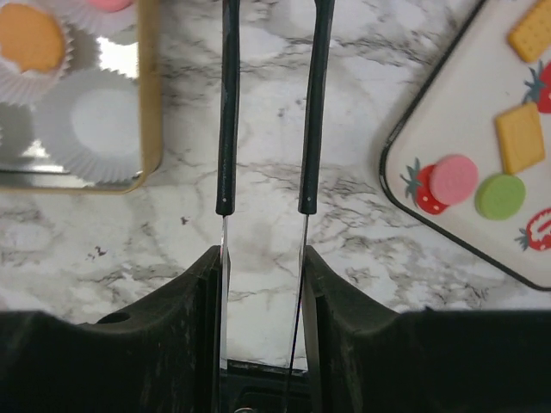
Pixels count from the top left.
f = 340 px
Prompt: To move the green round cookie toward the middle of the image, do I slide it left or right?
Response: left

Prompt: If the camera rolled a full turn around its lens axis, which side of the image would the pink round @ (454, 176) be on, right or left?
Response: right

